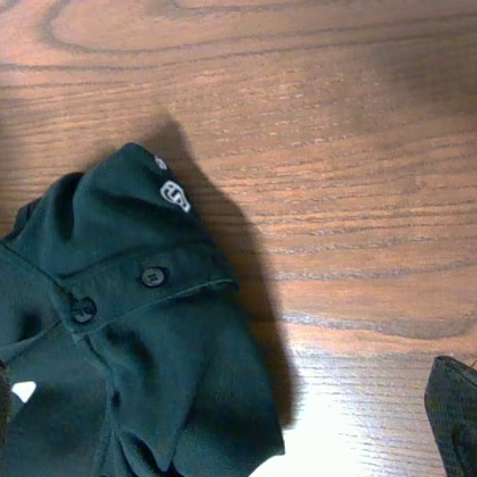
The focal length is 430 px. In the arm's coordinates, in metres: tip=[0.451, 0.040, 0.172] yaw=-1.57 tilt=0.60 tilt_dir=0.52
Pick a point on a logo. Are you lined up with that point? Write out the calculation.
Logo: at (172, 194)
Going straight down, the gripper lands at: (310, 316)
Gap right in the picture ~ -0.079 m
Gap up in the picture ~ 0.075 m
Picture right, in the arm's axes = (cos(yaw), sin(yaw)) = (cos(-1.57), sin(-1.57)) = (0.001, -1.000)
Picture up, in the arm's axes = (-sin(yaw), cos(yaw)) = (1.000, 0.001)
Move = gap right * picture right + gap up * picture up = -0.079 * (0.001, -1.000) + 0.075 * (1.000, 0.001) = (0.075, 0.079) m
New position = tip + move = (0.451, 0.040) + (0.075, 0.079) = (0.526, 0.119) m
Length of the move = sqrt(0.075**2 + 0.079**2) = 0.109 m
Lined up (within 0.02 m)? 0.109 >= 0.02, so no
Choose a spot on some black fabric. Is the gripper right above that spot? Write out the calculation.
Black fabric: at (93, 300)
Going straight down, the gripper lands at: (310, 316)
Gap right in the picture ~ -0.119 m
Gap up in the picture ~ 0.010 m
Picture right, in the arm's axes = (cos(yaw), sin(yaw)) = (cos(-1.57), sin(-1.57)) = (0.001, -1.000)
Picture up, in the arm's axes = (-sin(yaw), cos(yaw)) = (1.000, 0.001)
Move = gap right * picture right + gap up * picture up = -0.119 * (0.001, -1.000) + 0.010 * (1.000, 0.001) = (0.010, 0.119) m
New position = tip + move = (0.451, 0.040) + (0.010, 0.119) = (0.461, 0.159) m
Length of the move = sqrt(0.010**2 + 0.119**2) = 0.119 m
Lined up (within 0.02 m)? 0.119 >= 0.02, so no
